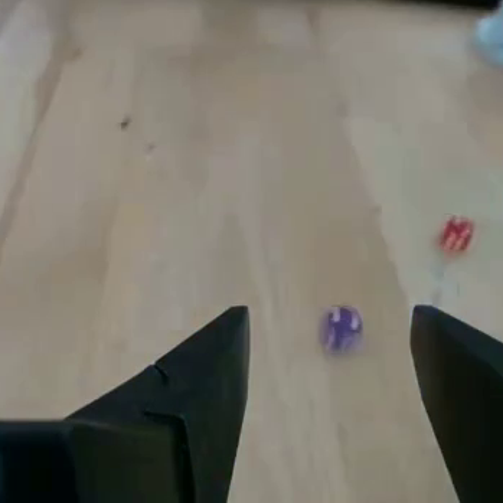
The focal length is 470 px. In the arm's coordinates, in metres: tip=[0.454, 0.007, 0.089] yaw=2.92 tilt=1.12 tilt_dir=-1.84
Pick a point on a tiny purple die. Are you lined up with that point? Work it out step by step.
Tiny purple die: at (342, 327)
Where the gripper would land if it went straight down: (289, 455)
Gap right in the image ≈ 0.024 m
Gap up in the image ≈ 0.055 m
Image right, in the arm's axes = (cos(yaw), sin(yaw)) = (cos(2.92), sin(2.92)) = (-0.976, 0.220)
Image up, in the arm's axes = (-sin(yaw), cos(yaw)) = (-0.220, -0.976)
Move = gap right * image right + gap up * image up = 0.024 * (-0.976, 0.220) + 0.055 * (-0.220, -0.976) = (-0.036, -0.048) m
Target = tip + move = (0.454, 0.007) + (-0.036, -0.048) = (0.418, -0.041) m
Distance to move = sqrt((-0.036)^2 + (-0.048)^2) = 0.060 m
Lined up (within 0.02 m)? 0.060 >= 0.02, so no
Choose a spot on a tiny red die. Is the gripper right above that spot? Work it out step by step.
Tiny red die: at (457, 235)
Where the gripper would land if it went straight down: (289, 455)
Gap right in the image ≈ 0.093 m
Gap up in the image ≈ 0.117 m
Image right, in the arm's axes = (cos(yaw), sin(yaw)) = (cos(2.92), sin(2.92)) = (-0.976, 0.220)
Image up, in the arm's axes = (-sin(yaw), cos(yaw)) = (-0.220, -0.976)
Move = gap right * image right + gap up * image up = 0.093 * (-0.976, 0.220) + 0.117 * (-0.220, -0.976) = (-0.117, -0.094) m
Target = tip + move = (0.454, 0.007) + (-0.117, -0.094) = (0.337, -0.087) m
Distance to move = sqrt((-0.117)^2 + (-0.094)^2) = 0.150 m
Lined up (within 0.02 m)? 0.150 >= 0.02, so no
